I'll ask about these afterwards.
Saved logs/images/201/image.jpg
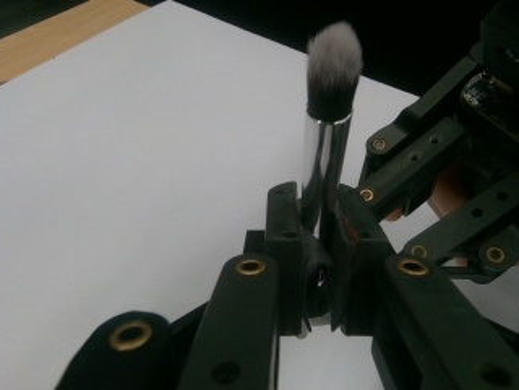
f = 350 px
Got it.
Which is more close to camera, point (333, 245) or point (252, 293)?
point (252, 293)
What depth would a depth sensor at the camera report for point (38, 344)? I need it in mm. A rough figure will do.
210
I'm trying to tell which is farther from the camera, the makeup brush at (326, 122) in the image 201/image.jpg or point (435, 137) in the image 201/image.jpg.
point (435, 137) in the image 201/image.jpg
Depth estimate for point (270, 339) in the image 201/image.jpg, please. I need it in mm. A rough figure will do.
53
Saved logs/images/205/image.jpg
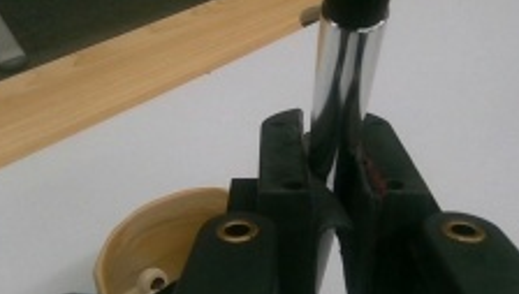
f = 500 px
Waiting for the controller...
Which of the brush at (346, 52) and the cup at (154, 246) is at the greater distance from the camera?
cup
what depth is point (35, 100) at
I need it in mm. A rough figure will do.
386
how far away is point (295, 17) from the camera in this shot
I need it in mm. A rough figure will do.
479
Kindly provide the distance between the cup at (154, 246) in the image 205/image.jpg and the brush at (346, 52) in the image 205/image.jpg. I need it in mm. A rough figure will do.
188
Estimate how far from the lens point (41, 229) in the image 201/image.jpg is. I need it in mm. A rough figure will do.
256
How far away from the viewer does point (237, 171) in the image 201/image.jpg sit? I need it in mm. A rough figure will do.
315
